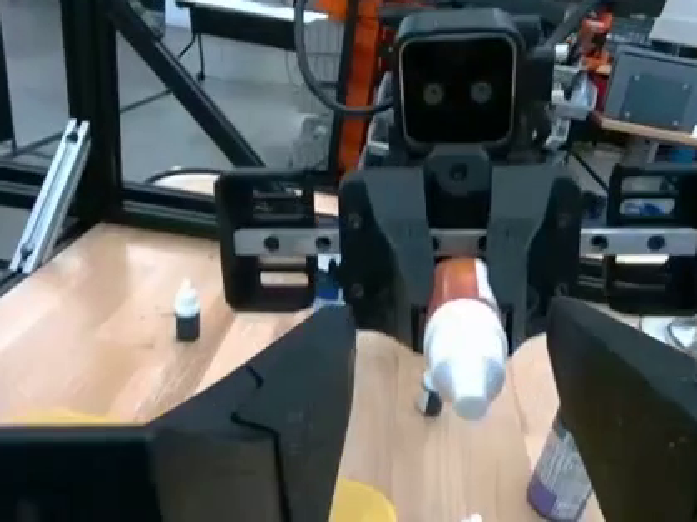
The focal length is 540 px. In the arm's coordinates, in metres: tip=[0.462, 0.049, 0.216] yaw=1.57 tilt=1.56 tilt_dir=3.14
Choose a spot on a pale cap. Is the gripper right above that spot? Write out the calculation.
Pale cap: pixel (463, 369)
Going straight down, the gripper lands at: (453, 318)
Gap right in the picture ≈ 0.002 m
Gap up in the picture ≈ -0.012 m
Picture right, in the arm's axes = (cos(yaw), sin(yaw)) = (cos(1.57), sin(1.57)) = (0.001, 1.000)
Picture up, in the arm's axes = (-sin(yaw), cos(yaw)) = (-1.000, 0.001)
Move = gap right · picture right + gap up · picture up = 0.002 · (0.001, 1.000) + (-0.012) · (-1.000, 0.001) = (0.012, 0.002) m
New position = tip + move = (0.462, 0.049) + (0.012, 0.002) = (0.474, 0.051) m
Length of the move = √(0.012² + 0.002²) = 0.012 m
Lined up (within 0.02 m)? 0.012 < 0.02, so yes
